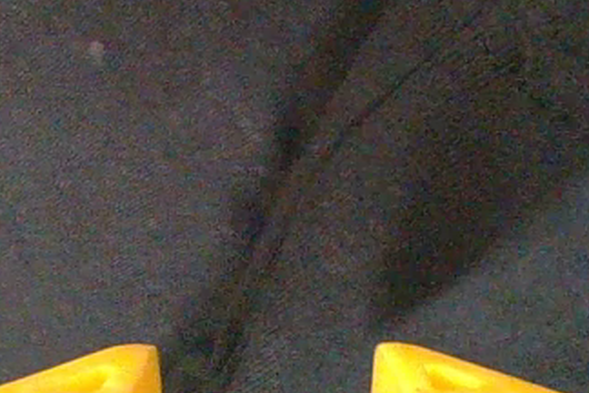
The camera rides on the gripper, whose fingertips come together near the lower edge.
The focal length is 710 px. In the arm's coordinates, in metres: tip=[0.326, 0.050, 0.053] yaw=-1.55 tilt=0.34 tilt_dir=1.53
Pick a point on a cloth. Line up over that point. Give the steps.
Cloth: at (366, 97)
Spot straight below the gripper: (337, 224)
Error right in the image ~ 0.004 m
Error up in the image ~ 0.025 m
Image right, in the arm's axes = (cos(yaw), sin(yaw)) = (cos(-1.55), sin(-1.55)) = (0.021, -1.000)
Image up, in the arm's axes = (-sin(yaw), cos(yaw)) = (1.000, 0.021)
Move = error right * image right + error up * image up = 0.004 * (0.021, -1.000) + 0.025 * (1.000, 0.021) = (0.025, -0.003) m
Target = tip + move = (0.326, 0.050) + (0.025, -0.003) = (0.351, 0.047) m
Distance to move = sqrt(0.025**2 + (-0.003)**2) = 0.025 m
Already lined up (within 0.02 m)? 0.025 >= 0.02, so no
